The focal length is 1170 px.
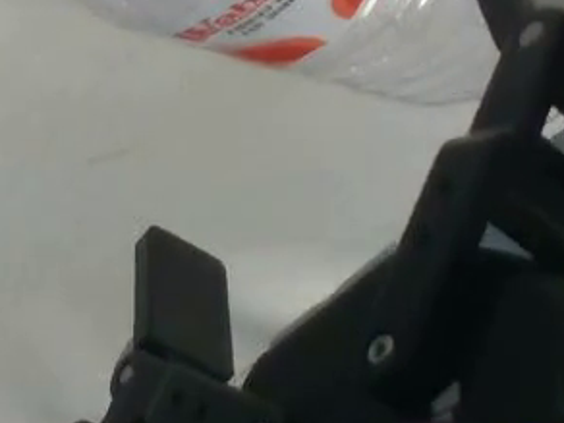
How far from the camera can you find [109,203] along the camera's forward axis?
1.427 ft

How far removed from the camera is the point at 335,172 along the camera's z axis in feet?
1.683

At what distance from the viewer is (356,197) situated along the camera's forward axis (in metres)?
0.548

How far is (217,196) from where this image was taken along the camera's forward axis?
47.5 centimetres

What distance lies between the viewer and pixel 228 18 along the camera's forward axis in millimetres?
258

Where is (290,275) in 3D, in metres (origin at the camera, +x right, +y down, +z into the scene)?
(0.004, 0.032, 0.588)

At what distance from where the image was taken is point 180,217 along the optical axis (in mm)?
474

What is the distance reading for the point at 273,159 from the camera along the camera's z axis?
47.2cm

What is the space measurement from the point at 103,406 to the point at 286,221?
0.556ft

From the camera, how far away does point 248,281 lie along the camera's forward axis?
1.855 feet

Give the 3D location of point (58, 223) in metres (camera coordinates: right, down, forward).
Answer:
(-0.082, 0.004, 0.428)

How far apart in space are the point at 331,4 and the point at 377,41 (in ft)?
0.103

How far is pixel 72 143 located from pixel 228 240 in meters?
0.143

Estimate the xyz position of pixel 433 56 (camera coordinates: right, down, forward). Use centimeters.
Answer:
(4.1, -4.2, 32.6)

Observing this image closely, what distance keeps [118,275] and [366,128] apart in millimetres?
120

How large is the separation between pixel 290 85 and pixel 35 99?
10.6 centimetres

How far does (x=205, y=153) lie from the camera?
0.439m

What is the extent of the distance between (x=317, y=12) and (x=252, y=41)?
1.6cm
